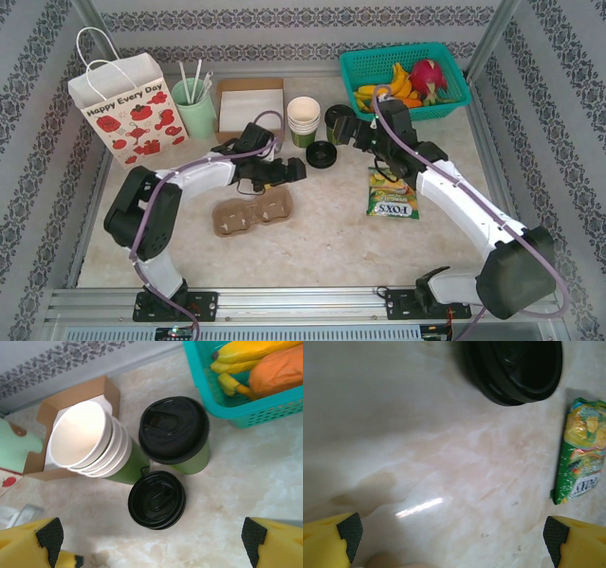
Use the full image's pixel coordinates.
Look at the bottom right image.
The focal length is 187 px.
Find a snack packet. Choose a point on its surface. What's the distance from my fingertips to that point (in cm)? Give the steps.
Where the fingertips would meet: at (453, 523), depth ≈ 9.4 cm
Snack packet: at (582, 450), depth ≈ 24.6 cm
Ahead = object depth − fingertip depth = 24.6 − 9.4 = 15.2 cm
Right of the fingertips ≈ 17.5 cm
Down from the fingertips ≈ -4.2 cm
Distance = √(ahead² + right² + down²) = √(15.2² + 17.5² + (-4.2)²) = 23.6 cm
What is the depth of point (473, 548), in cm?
18.9
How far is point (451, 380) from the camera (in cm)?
14.2
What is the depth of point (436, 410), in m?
0.139
